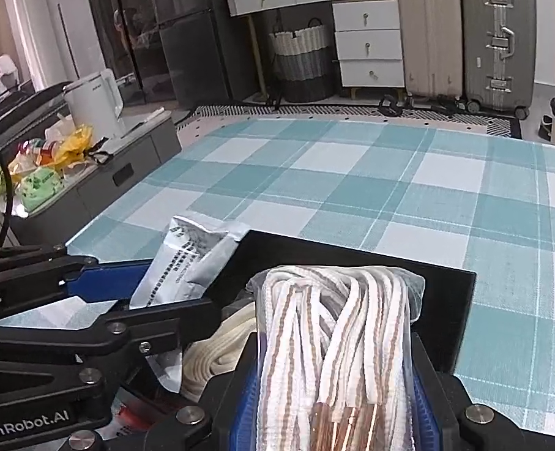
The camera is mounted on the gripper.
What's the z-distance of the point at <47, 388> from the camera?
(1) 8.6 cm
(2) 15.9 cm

1

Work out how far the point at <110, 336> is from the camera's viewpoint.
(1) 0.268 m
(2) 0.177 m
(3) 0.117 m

3

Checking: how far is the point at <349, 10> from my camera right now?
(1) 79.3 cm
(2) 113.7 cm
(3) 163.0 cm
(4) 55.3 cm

3

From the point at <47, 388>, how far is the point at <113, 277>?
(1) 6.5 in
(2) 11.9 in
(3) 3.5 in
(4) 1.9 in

3

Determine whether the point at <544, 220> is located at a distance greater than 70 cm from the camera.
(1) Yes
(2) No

2

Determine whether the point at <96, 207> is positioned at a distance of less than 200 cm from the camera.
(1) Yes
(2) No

1

